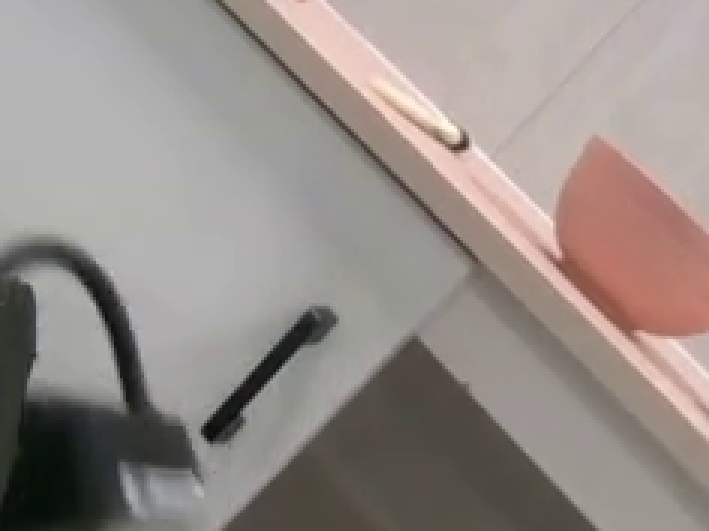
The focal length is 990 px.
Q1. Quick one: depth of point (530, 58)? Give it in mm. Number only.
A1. 1074

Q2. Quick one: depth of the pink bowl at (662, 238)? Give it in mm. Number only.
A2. 540

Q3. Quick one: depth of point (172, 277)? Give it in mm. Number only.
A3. 562

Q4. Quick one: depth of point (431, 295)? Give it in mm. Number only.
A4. 506

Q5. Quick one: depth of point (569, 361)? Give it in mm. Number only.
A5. 476

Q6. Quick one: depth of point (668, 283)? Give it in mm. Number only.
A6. 545

